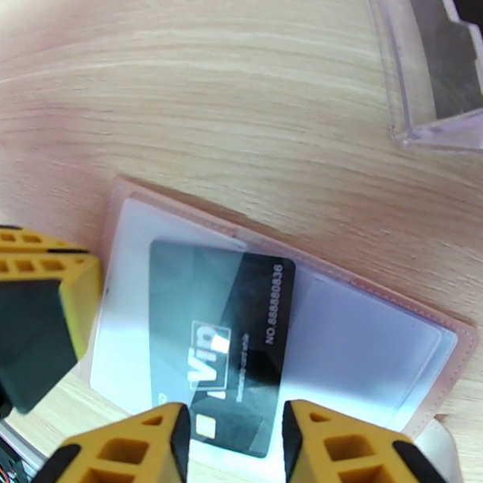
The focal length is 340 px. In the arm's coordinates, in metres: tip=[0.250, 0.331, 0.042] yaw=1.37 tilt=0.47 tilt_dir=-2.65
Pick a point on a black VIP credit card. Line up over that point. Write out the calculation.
Black VIP credit card: at (219, 309)
Where the gripper would land: (262, 371)
Gap right in the picture ≈ -0.017 m
Gap up in the picture ≈ 0.023 m
Picture right, in the arm's axes = (cos(yaw), sin(yaw)) = (cos(1.37), sin(1.37)) = (0.199, 0.980)
Picture up, in the arm's axes = (-sin(yaw), cos(yaw)) = (-0.980, 0.199)
Move = gap right · picture right + gap up · picture up = -0.017 · (0.199, 0.980) + 0.023 · (-0.980, 0.199) = (-0.026, -0.012) m
Target = tip + move = (0.250, 0.331) + (-0.026, -0.012) = (0.224, 0.319) m
Distance to move = √((-0.026)² + (-0.012)²) = 0.029 m
Lined up before moving (within 0.02 m)? 0.029 ≥ 0.02, so no
